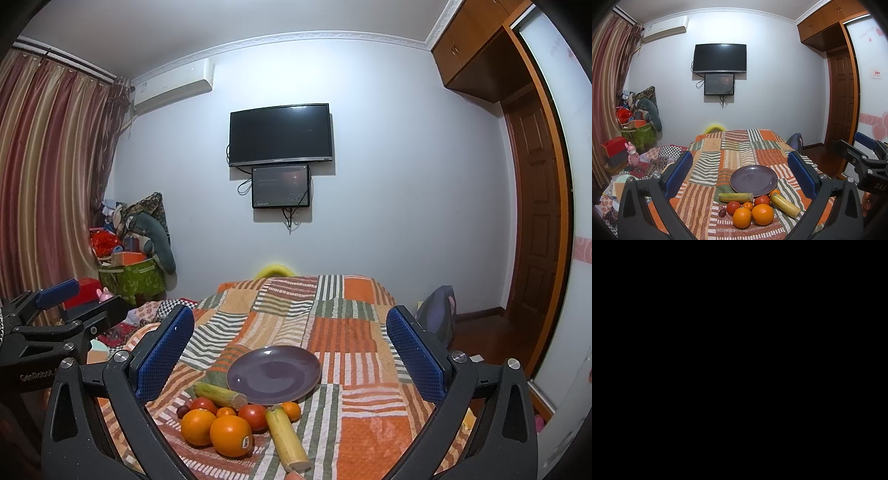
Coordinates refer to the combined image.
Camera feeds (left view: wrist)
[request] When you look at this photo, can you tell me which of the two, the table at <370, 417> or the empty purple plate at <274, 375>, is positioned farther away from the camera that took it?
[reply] The empty purple plate is the more distant one.
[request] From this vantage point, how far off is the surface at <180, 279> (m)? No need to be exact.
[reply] 1.76 metres, roughly.
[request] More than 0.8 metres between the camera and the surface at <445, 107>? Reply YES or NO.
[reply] YES.
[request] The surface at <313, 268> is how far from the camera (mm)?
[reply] That's 1604 millimetres.
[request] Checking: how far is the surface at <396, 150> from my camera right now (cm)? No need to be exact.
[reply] It's roughly 141 centimetres from the lens.
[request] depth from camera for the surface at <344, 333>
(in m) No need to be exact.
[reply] 0.58 metres, roughly.
